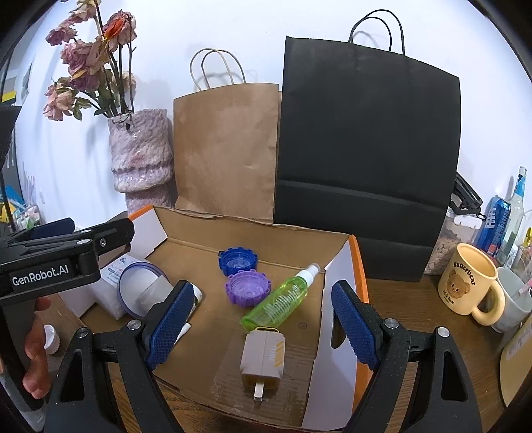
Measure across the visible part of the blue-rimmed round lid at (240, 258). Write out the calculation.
Actual size ≈ 5.3 cm
Endpoints: (219, 264), (256, 255)
Size in the image = sqrt((256 - 219)^2 + (264 - 255)^2) = 38 px
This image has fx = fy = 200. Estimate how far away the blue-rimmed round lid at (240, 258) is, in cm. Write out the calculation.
Distance from the camera = focal length * actual size / size in the image = 200 * 5.3 / 38 = 27.9 cm
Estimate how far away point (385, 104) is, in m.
0.179
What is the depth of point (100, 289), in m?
0.177
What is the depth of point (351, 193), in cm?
23.6
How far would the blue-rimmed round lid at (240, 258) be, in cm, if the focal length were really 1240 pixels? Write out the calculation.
Distance from the camera = focal length * actual size / size in the image = 1240 * 5.3 / 38 = 172.9 cm
